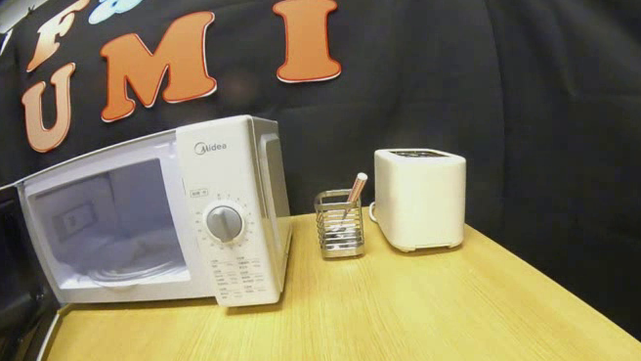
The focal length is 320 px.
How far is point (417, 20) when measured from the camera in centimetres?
73.3

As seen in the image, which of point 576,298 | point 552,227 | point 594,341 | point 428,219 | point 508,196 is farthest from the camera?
point 508,196

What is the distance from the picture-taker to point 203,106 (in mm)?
741

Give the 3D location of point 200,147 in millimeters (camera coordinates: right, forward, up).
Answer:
(-121, 302, 43)

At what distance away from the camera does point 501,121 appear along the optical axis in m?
0.793

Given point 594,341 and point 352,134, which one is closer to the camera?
point 594,341

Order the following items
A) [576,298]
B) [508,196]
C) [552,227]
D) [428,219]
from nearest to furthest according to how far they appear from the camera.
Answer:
[576,298] → [428,219] → [552,227] → [508,196]

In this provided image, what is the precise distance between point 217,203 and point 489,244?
416 mm

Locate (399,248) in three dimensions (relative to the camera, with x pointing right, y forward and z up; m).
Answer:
(0.120, 0.452, -0.116)

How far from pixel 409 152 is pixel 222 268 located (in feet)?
1.245

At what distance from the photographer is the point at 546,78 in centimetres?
61.2

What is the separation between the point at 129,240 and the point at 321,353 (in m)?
0.356

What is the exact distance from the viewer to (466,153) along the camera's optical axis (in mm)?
804

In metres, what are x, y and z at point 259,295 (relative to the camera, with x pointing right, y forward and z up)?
(-0.075, 0.342, -0.151)

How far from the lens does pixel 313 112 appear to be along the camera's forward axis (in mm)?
768

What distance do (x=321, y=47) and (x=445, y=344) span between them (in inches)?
30.12

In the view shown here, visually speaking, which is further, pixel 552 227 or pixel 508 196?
pixel 508 196

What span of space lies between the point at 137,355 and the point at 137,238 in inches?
8.28

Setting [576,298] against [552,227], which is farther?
[552,227]

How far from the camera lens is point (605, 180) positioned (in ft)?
1.581

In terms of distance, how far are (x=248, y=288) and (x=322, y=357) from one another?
13.4 cm

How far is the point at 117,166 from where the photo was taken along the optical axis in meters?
0.331

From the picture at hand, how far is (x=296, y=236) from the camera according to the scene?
598mm
